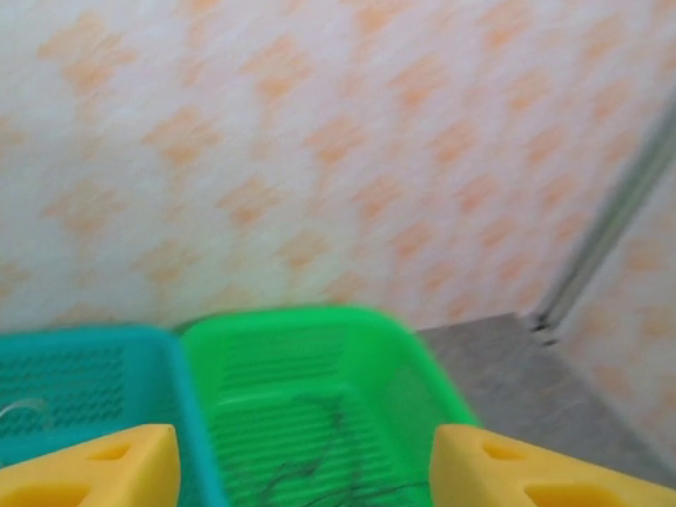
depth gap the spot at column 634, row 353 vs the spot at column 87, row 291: 350 mm
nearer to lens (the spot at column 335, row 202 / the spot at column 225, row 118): the spot at column 225, row 118
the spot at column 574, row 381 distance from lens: 782 mm
